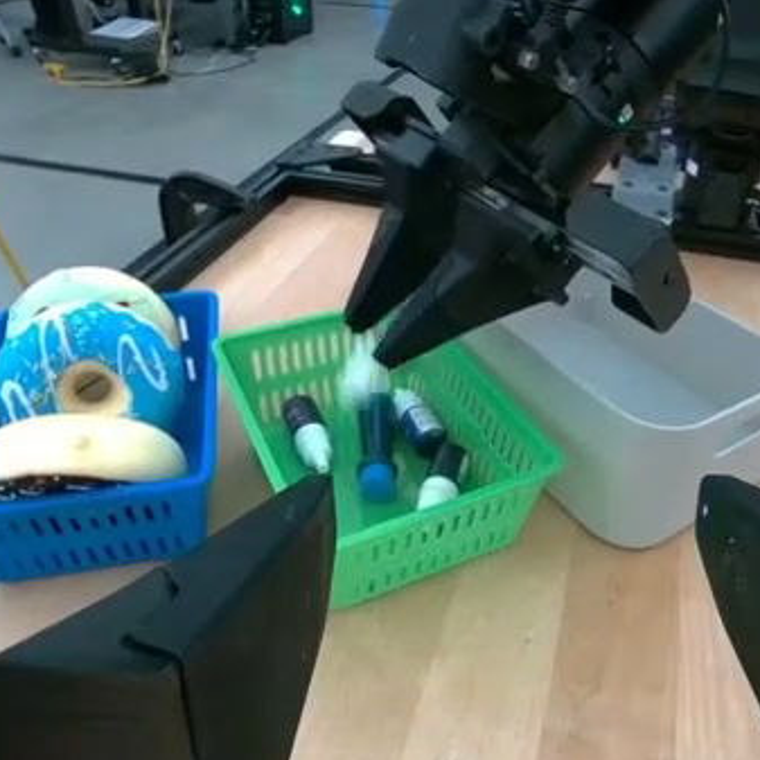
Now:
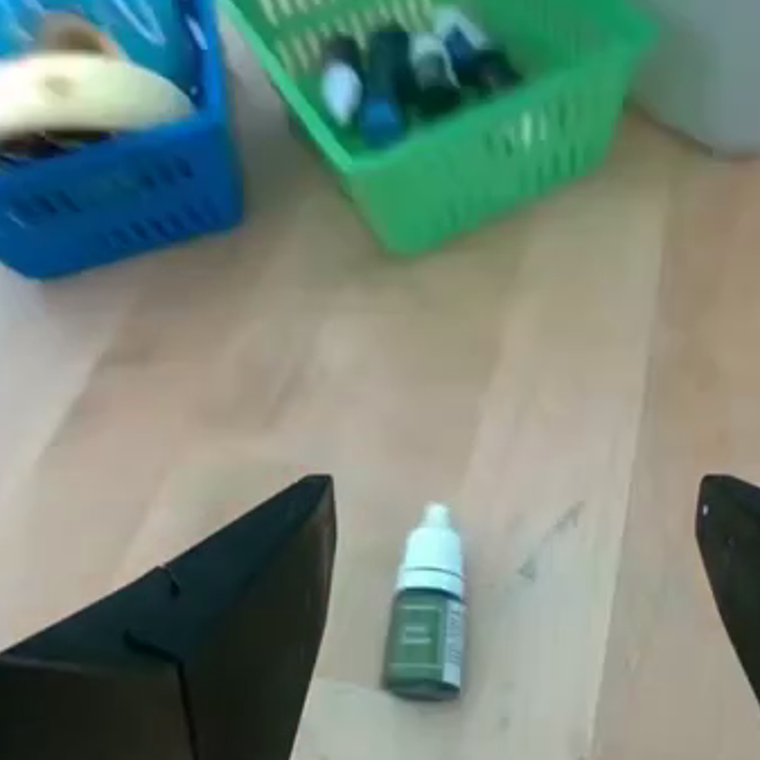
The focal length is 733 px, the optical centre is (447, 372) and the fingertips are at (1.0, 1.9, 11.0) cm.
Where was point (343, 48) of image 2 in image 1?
[308, 403]
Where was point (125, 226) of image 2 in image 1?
[97, 547]
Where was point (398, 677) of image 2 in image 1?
out of view
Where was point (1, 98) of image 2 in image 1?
[27, 446]
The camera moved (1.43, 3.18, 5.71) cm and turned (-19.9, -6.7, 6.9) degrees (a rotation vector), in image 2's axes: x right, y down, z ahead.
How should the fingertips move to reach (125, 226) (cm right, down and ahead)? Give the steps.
Match in image 1: (97, 547)
Lens distortion: small
Without the rotation = (97, 547) rotated by (19.9, 6.7, -6.9) degrees = (213, 320)
Parallax in y = 320 − 226 = 94 px
Pixels from centre = 320 − 372 = -52 px
Depth = (focal length × move down − pixels from centre × move ahead) ÷ parallax = (733 × 3.18 − (-52) × 5.71) ÷ 94 = (2330.94 − (-296.92)) ÷ 94 = 2627.86 ÷ 94 = 28.0 cm
Right of the camera = (x − centre x) × depth ÷ focal length = (125 − 447) × 28.0 ÷ 733 = -12.3 cm
Down from the camera = (y − centre y) × depth ÷ focal length = (226 − 372) × 28.0 ÷ 733 = -5.6 cm
Offset = (right, down, depth) − fingertips = (-12.3, -5.6, 28.0) − (1.0, 1.9, 11.0) = (-13.3, -7.5, 17.0) cm
Would closing now pinch that exact spot? no
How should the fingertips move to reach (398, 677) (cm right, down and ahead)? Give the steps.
Match in image 1: out of view, so can't triangulate
Depth ≈ 17.1 cm
Right of the camera = (x − centre x) × depth ÷ focal length = (398 − 447) × 17.1 ÷ 733 = -1.1 cm
Down from the camera = (y − centre y) × depth ÷ focal length = (677 − 372) × 17.1 ÷ 733 = 7.1 cm
Offset = (right, down, depth) − fingertips = (-1.1, 7.1, 17.1) − (1.0, 1.9, 11.0) = (-2.1, 5.2, 6.1) cm
Would closing now pinch that exact spot? no
